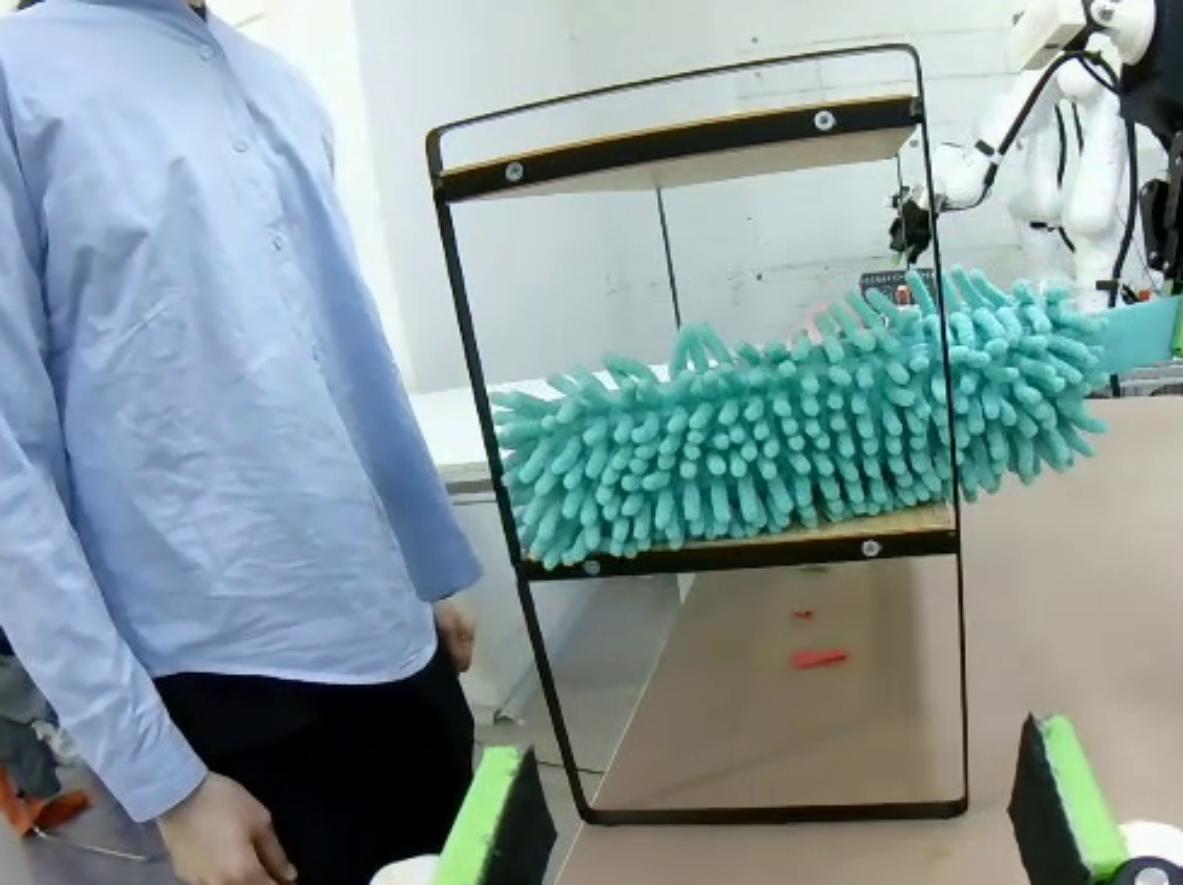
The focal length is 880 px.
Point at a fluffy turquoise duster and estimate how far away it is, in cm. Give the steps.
Pixel: (748, 441)
Endpoints: (506, 482), (1102, 355)
Apparent size = sqrt((1102 - 506)^2 + (482 - 355)^2) = 609 px
Actual size: about 28.4 cm
Depth = focal length * actual size / apparent size = 880 * 28.4 / 609 = 41.0 cm
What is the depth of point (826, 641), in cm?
61.3
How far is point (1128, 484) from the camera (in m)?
0.80
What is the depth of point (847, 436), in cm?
38.0
